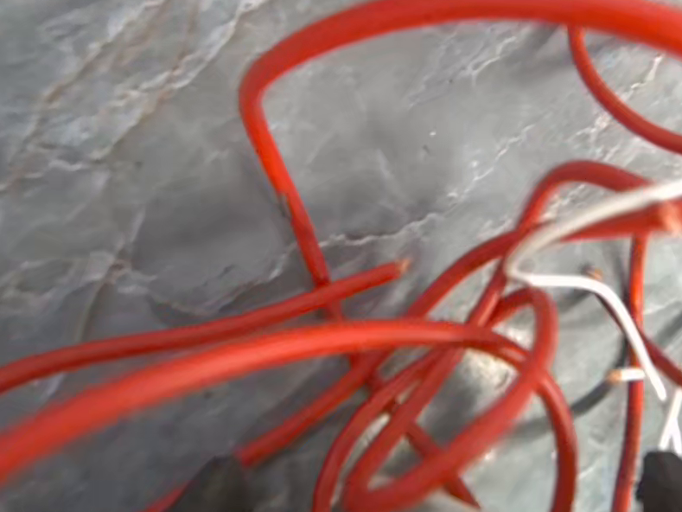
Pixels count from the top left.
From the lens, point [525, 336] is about 120 millimetres away.
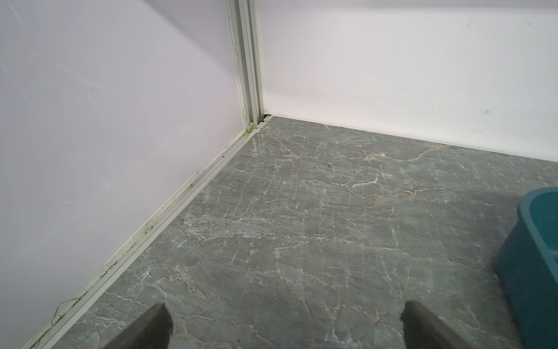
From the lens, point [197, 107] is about 380 millimetres away.
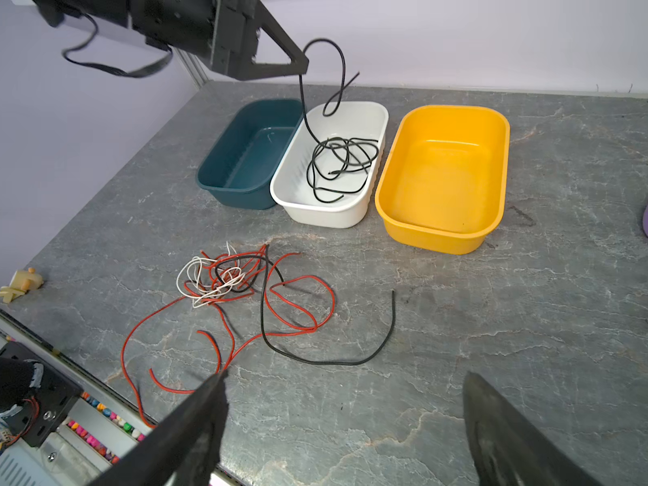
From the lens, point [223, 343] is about 403 millimetres away.
